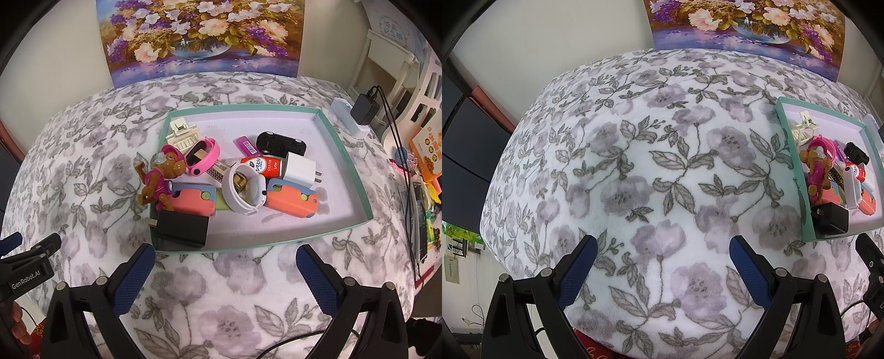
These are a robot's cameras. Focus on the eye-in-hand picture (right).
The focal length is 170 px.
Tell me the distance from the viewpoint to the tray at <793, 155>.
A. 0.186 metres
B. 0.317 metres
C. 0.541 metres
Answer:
A
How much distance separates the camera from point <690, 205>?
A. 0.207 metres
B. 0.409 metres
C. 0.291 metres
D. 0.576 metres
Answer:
A
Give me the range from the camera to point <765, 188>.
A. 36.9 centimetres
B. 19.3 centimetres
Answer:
B
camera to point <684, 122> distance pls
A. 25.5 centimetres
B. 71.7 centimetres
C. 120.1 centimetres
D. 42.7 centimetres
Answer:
A
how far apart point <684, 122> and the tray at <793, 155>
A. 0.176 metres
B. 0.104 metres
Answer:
A
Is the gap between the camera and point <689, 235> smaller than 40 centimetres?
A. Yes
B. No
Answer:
A
